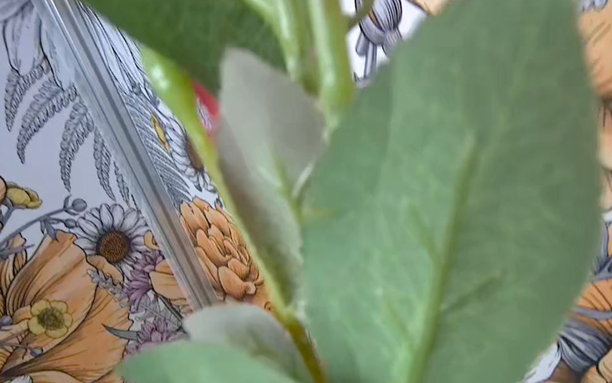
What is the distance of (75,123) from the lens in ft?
2.49

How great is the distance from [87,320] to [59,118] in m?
0.30

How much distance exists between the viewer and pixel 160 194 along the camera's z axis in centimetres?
82.1

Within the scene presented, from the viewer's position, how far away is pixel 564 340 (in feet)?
1.18

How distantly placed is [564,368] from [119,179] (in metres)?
0.73

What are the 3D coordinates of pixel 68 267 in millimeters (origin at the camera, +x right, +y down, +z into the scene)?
(-369, 121, 751)

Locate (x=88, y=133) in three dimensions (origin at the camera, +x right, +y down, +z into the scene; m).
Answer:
(-0.334, -0.077, 0.770)

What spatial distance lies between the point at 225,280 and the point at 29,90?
386mm

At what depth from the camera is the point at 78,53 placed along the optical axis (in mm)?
752

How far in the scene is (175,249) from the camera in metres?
0.85

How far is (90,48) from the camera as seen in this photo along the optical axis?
752 millimetres

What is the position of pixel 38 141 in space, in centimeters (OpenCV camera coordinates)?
(-38.3, -6.0, 72.9)

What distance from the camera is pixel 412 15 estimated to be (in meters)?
0.36

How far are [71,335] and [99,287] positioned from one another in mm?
81

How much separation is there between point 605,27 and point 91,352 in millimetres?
837

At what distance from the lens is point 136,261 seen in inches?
32.17

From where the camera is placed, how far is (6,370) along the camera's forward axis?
700 millimetres

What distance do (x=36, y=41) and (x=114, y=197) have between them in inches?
8.92
